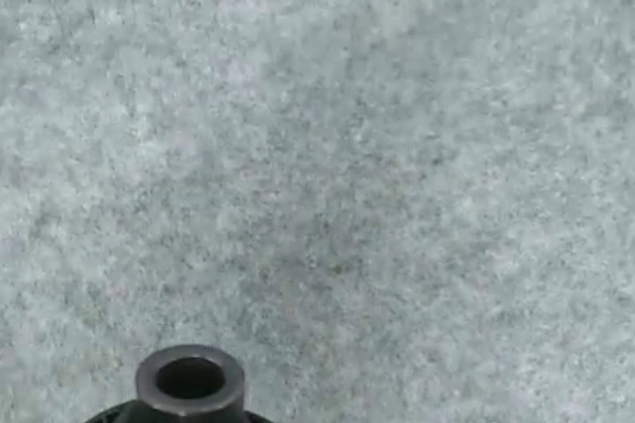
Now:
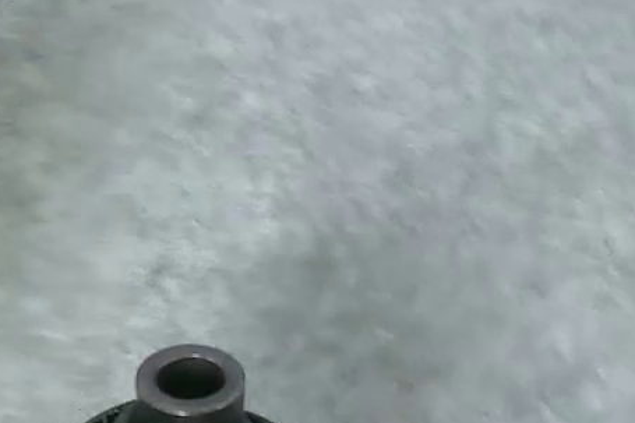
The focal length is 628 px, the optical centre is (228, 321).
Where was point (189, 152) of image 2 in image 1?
[48, 85]
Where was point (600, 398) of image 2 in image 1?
[512, 260]
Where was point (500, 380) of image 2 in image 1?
[409, 261]
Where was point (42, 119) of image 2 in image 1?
out of view
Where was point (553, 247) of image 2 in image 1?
[444, 114]
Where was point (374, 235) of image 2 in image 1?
[259, 136]
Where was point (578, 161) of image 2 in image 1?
[458, 17]
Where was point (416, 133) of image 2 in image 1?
[285, 18]
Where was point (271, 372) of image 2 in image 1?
[177, 300]
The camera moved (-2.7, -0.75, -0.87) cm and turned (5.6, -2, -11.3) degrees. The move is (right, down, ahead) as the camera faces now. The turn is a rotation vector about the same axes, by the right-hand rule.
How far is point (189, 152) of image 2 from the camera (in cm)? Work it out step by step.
Same point in image 1: (48, 85)
Lens distortion: small
With the camera's turn undone = (48, 85) rotated by (-5.6, 2, 11.3) degrees = (119, 127)
Parallax in x = 119 - 189 = -70 px
Pixels from centre = 119 - 228 = -109 px
Depth = (focal length · move right - pixels from centre · move ahead) / parallax = (628 · (-2.7) - (-109) · (-0.87)) / (-70) = (-1695.6 - 94.83) / (-70) = -1790.43 / (-70) = 25.6 cm
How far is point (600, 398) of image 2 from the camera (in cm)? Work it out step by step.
Same point in image 1: (512, 260)
Lens distortion: small
With the camera's turn undone = (512, 260) rotated by (-5.6, 2, 11.3) degrees = (539, 381)
Parallax in x = 539 - 600 = -61 px
Pixels from centre = 539 - 228 = 311 px
Depth = (focal length · move right - pixels from centre · move ahead) / parallax = (628 · (-2.7) - 311 · (-0.87)) / (-61) = (-1695.6 - (-270.57)) / (-61) = -1425.03 / (-61) = 23.4 cm
